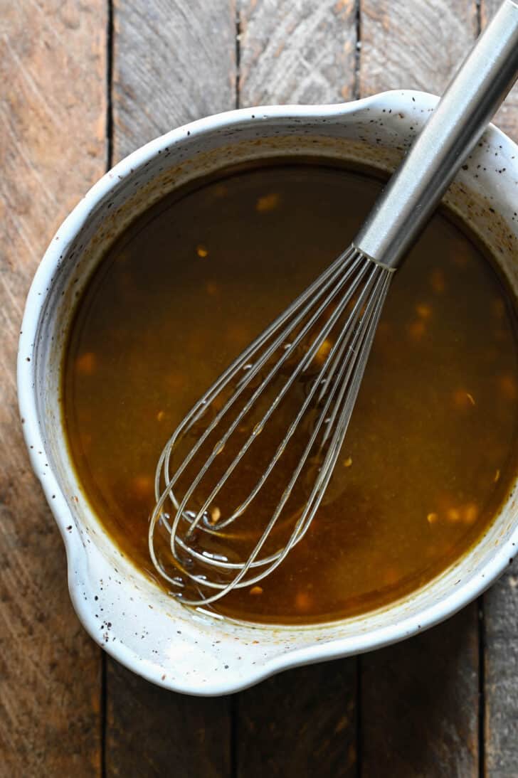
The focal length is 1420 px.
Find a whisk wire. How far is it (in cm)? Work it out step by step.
Position in the image: (329, 397)
Opposite edges: (183, 599), (367, 259)
Size in the image = √((367 - 183)² + (599 - 259)²) = 387 px
True size ≈ 12.0 cm
Distance = focal length × true size / size in the image = 1420 × 12.0 / 387 = 44.0 cm
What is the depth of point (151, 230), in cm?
45.5
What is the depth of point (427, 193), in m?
0.407
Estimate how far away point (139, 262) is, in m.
0.454
